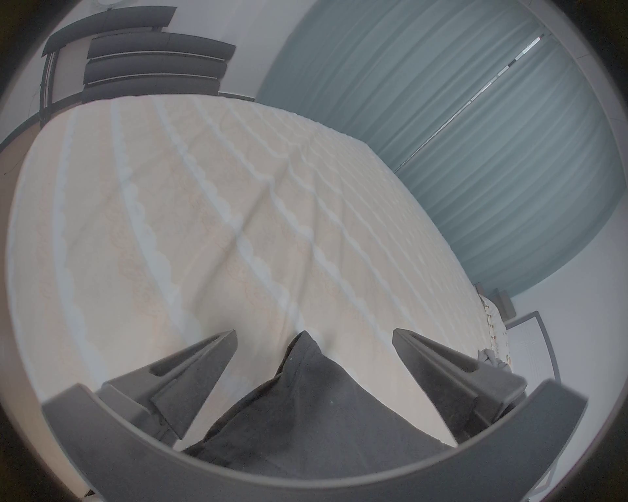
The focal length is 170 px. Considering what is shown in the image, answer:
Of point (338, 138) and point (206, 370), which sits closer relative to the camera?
point (206, 370)

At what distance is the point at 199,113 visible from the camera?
21.1cm

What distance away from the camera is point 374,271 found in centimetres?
25.1

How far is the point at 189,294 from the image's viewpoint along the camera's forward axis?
0.10 metres

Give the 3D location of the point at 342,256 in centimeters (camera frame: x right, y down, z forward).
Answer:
(3.9, 0.7, 22.4)

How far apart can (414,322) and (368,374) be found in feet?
0.49

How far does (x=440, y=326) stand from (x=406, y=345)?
0.35 m

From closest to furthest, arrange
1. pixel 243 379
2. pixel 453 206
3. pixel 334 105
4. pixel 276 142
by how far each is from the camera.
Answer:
pixel 243 379 < pixel 276 142 < pixel 453 206 < pixel 334 105

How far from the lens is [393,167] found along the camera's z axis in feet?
4.03

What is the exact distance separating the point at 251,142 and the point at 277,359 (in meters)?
0.32

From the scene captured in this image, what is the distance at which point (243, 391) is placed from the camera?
0.09m

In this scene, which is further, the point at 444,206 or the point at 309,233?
the point at 444,206

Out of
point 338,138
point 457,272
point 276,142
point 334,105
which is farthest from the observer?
point 334,105

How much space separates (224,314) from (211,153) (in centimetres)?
20.3

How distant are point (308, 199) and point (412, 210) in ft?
2.09

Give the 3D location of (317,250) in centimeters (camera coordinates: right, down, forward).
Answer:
(0.5, 0.0, 20.2)

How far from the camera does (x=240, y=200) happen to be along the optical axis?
0.567ft

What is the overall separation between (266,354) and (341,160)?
0.49m

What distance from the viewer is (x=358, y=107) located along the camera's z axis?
1.15 meters

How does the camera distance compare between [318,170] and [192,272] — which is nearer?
[192,272]

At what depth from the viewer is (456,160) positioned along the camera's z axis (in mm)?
936

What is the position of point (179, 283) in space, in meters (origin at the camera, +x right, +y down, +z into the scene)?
(-0.097, 0.024, 0.103)

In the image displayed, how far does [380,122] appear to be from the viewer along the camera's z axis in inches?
44.23
